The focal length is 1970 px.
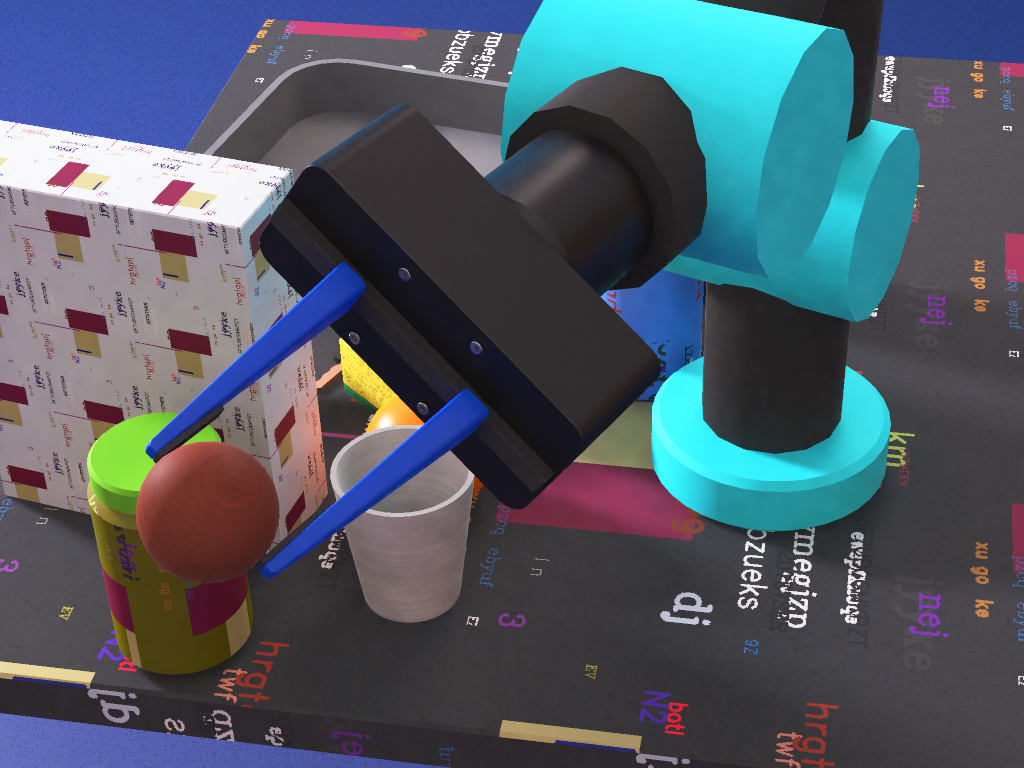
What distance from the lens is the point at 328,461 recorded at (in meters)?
1.120

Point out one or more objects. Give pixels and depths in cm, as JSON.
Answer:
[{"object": "box", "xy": [140, 310], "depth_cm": 98.3}, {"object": "cup", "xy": [409, 545], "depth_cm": 97.1}]

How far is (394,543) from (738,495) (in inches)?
7.67

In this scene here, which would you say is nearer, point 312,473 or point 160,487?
point 160,487

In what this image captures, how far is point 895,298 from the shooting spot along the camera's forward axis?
1235 mm

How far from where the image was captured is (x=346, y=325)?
2.240ft

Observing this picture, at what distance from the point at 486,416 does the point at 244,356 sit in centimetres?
8.5

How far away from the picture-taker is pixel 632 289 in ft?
3.621

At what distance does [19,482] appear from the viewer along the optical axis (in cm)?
109.3

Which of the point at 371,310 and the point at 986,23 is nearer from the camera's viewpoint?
the point at 371,310

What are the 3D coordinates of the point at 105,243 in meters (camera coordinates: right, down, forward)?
(-0.199, -0.069, 0.965)

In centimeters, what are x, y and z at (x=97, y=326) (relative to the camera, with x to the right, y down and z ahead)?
(-21.0, -2.9, 100.0)

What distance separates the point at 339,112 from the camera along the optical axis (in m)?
1.441

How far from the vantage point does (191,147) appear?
4.632ft

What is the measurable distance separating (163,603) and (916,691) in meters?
0.369

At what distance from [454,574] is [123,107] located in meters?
1.933

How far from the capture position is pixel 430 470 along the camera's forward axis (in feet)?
3.349

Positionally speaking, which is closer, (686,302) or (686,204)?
(686,204)
